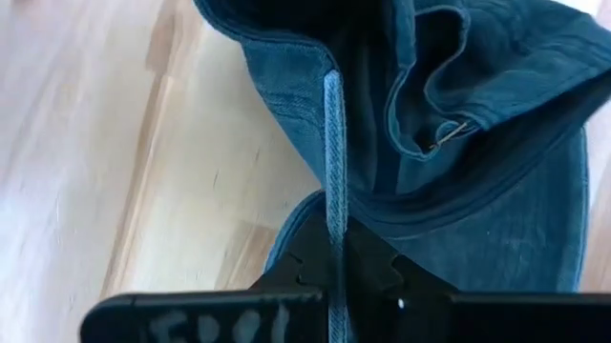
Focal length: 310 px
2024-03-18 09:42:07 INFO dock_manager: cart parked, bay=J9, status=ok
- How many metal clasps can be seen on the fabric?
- One
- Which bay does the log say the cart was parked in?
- J9
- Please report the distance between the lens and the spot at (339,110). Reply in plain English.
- The depth is 8.9 centimeters.
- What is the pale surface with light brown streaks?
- A wooden surface
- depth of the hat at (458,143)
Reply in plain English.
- 15.9 centimeters or so.
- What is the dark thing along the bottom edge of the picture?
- It is a black gripper.
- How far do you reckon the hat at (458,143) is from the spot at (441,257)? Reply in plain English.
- Close to 6.2 centimeters.
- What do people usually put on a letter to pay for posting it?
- A postage stamp
